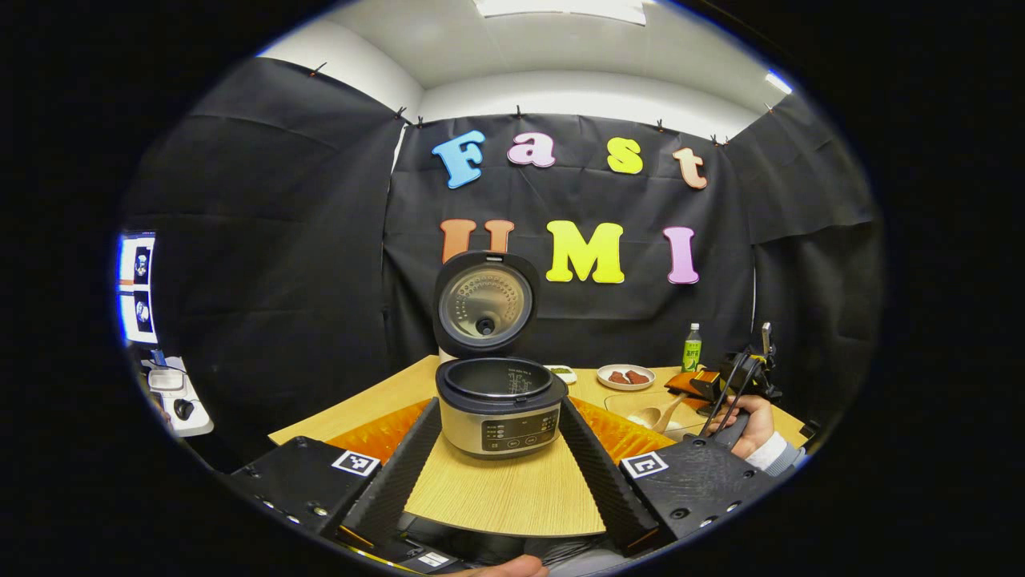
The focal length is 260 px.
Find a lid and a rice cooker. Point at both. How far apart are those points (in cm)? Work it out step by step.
Lid: pixel (486, 303), depth: about 51.2 cm
Rice cooker: pixel (500, 405), depth: about 32.1 cm
Difference in the image plane: about 15.6 cm
Depth difference = 51.2 - 32.1 = 19.1 cm
Distance = sqrt(difference in the image plane^2 + depth difference^2) = sqrt(15.6^2 + 19.1^2) = 24.7 cm
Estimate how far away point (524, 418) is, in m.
0.316
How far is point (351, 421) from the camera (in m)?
0.387
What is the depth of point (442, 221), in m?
0.986
